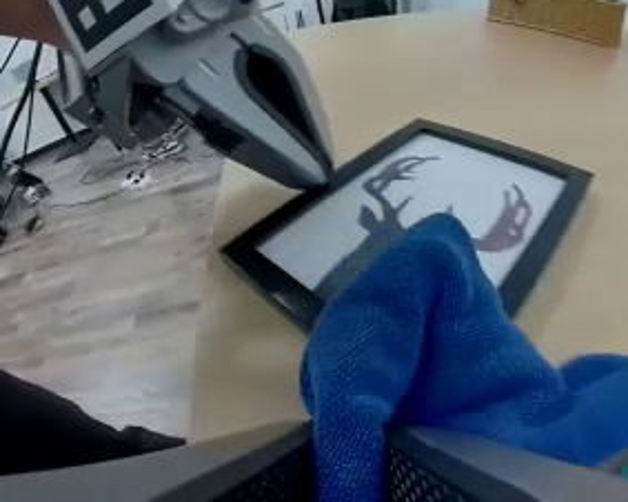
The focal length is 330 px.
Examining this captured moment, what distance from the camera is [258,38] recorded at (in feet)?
0.607

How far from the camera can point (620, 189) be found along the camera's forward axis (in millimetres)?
182

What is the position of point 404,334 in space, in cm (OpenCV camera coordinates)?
(2.9, 2.7, 10.4)

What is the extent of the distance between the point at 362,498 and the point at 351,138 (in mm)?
269

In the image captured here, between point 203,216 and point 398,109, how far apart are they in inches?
59.66

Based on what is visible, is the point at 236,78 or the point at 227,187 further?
the point at 227,187

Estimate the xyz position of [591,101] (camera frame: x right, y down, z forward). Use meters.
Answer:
(0.312, -0.177, 0.290)

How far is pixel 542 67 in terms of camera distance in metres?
0.379

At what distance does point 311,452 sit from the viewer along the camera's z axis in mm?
95

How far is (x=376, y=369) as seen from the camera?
100 millimetres

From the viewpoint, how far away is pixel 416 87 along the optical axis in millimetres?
362

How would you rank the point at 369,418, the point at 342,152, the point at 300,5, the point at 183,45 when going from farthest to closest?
the point at 300,5
the point at 342,152
the point at 183,45
the point at 369,418

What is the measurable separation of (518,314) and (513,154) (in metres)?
0.136

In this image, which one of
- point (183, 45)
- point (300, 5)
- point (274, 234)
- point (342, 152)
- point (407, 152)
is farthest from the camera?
point (300, 5)

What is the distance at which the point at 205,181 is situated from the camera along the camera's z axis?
1934mm

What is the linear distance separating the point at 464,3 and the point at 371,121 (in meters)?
1.830

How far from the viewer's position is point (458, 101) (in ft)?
1.044

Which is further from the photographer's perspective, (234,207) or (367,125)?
(367,125)

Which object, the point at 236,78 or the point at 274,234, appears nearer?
the point at 236,78

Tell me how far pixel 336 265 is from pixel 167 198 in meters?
1.950

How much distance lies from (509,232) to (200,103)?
0.175 m

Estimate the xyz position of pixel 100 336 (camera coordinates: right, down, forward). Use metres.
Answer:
(-0.892, 0.346, 1.277)

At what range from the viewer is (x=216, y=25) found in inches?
6.27
